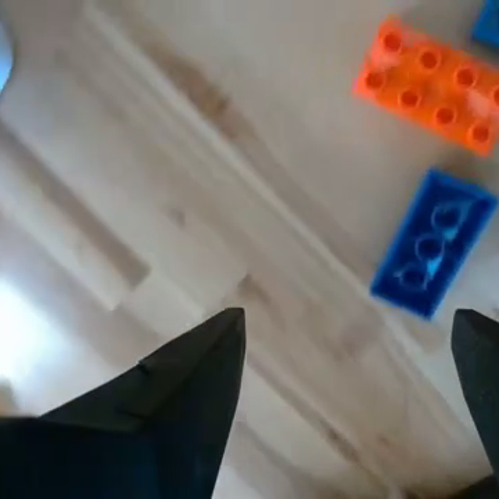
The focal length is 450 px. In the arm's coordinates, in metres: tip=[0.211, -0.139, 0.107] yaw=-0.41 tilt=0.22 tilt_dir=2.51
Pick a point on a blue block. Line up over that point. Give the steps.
Blue block: at (453, 207)
Where the gripper would land: (391, 219)
Error right in the picture ≈ 0.028 m
Error up in the picture ≈ 0.011 m
Picture right, in the arm's axes = (cos(yaw), sin(yaw)) = (cos(-0.41), sin(-0.41)) = (0.917, -0.399)
Picture up, in the arm's axes = (-sin(yaw), cos(yaw)) = (0.399, 0.917)
Move = error right · picture right + error up · picture up = 0.028 · (0.917, -0.399) + 0.011 · (0.399, 0.917) = (0.030, -0.001) m
Goal = tip + move = (0.211, -0.139) + (0.030, -0.001) = (0.241, -0.140) m
Distance to move = √(0.030² + (-0.001)²) = 0.030 m
Already lined up (within 0.02 m)? 0.030 ≥ 0.02, so no
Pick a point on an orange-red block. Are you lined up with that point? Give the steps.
Orange-red block: at (422, 78)
Where the gripper would land: (391, 219)
Error right in the picture ≈ 0.011 m
Error up in the picture ≈ 0.065 m
Picture right, in the arm's axes = (cos(yaw), sin(yaw)) = (cos(-0.41), sin(-0.41)) = (0.917, -0.399)
Picture up, in the arm's axes = (-sin(yaw), cos(yaw)) = (0.399, 0.917)
Move = error right · picture right + error up · picture up = 0.011 · (0.917, -0.399) + 0.065 · (0.399, 0.917) = (0.036, 0.055) m
Goal = tip + move = (0.211, -0.139) + (0.036, 0.055) = (0.247, -0.084) m
Distance to move = √(0.036² + 0.055²) = 0.066 m
Lined up (within 0.02 m)? 0.066 ≥ 0.02, so no
